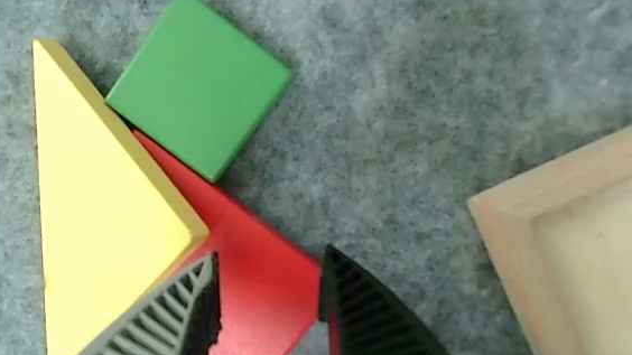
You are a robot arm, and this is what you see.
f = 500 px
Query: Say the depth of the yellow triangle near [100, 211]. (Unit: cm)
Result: 12.8 centimetres
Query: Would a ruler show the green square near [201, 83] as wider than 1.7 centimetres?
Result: yes
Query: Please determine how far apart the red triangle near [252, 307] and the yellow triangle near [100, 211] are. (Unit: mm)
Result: 46 millimetres
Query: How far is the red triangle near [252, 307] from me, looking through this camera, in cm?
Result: 13.3 centimetres
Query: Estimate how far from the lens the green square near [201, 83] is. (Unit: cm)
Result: 12.8 centimetres
